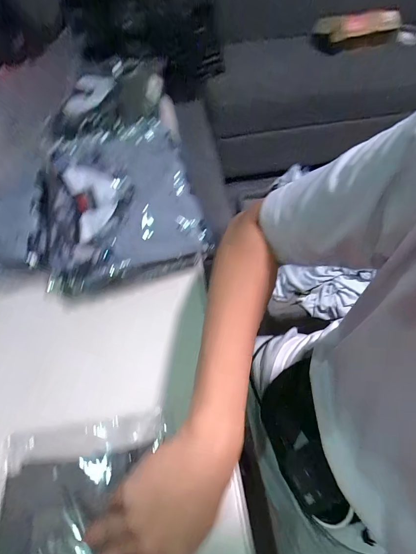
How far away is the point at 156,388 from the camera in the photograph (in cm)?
50.6

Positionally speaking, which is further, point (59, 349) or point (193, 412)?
point (59, 349)

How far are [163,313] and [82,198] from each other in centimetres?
20.0

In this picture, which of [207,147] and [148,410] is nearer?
[148,410]

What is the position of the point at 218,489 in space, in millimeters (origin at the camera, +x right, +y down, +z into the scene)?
(9, 182, 214)

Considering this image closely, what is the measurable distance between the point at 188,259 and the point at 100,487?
298mm

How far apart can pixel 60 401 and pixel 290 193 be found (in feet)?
1.552

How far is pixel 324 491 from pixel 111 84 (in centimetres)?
71.9

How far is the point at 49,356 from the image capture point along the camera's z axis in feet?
1.587

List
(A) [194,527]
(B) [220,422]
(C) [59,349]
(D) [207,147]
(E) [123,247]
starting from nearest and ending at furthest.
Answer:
(A) [194,527], (B) [220,422], (E) [123,247], (C) [59,349], (D) [207,147]

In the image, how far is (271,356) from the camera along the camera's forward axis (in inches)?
20.65

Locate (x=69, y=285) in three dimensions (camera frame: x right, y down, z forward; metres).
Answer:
(-0.188, 0.023, 0.434)

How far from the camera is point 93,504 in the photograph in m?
0.260

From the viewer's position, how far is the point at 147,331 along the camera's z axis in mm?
503

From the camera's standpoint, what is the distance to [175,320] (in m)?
0.500

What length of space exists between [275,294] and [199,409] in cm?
71.9

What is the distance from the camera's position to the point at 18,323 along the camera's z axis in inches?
18.76

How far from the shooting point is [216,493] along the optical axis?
0.212 metres

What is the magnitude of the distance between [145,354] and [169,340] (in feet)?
0.162

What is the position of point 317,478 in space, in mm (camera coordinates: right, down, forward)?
(145, 270, 326)

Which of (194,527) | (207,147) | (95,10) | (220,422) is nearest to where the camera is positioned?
(194,527)

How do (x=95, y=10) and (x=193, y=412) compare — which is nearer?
(x=193, y=412)

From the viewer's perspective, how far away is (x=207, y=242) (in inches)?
17.18
